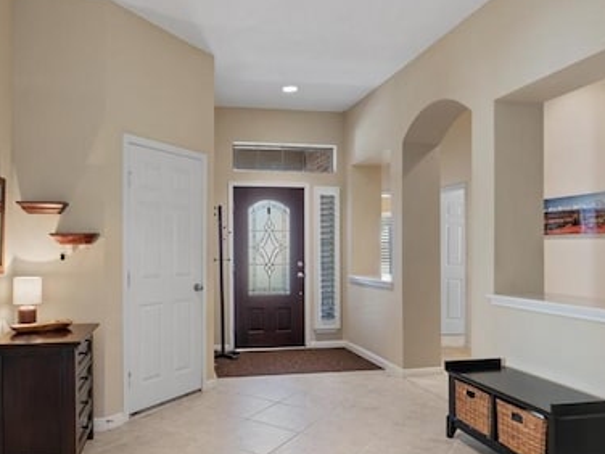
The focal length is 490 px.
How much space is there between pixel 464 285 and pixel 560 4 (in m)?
4.39

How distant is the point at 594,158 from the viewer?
4.80 metres

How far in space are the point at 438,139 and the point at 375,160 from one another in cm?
110

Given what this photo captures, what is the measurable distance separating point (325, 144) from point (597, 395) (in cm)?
441

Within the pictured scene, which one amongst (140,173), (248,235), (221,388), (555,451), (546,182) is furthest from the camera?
(248,235)

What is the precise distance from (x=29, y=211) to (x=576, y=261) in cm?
471

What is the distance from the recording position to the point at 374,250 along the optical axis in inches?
253

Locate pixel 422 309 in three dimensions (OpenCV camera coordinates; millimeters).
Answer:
(1166, 834, 5048)

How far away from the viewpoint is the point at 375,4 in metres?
3.75

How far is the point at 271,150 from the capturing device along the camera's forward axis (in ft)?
21.3

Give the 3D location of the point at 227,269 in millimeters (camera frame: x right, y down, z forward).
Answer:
(-959, 541, 6085)

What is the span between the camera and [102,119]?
3.37 meters

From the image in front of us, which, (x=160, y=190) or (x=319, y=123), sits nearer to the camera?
(x=160, y=190)

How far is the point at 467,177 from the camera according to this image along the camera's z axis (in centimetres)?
662

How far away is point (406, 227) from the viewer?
5.00 m

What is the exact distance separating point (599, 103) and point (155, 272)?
13.7ft

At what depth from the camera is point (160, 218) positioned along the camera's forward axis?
3885mm

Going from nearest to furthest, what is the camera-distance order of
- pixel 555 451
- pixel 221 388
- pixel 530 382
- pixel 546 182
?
1. pixel 555 451
2. pixel 530 382
3. pixel 221 388
4. pixel 546 182

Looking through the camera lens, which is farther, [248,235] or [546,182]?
[248,235]

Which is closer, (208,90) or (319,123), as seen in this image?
(208,90)

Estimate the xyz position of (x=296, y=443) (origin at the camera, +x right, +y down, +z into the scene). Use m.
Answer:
(-0.05, 1.42, 3.17)

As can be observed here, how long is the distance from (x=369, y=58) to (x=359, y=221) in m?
2.16

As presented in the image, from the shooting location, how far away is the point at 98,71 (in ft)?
11.1
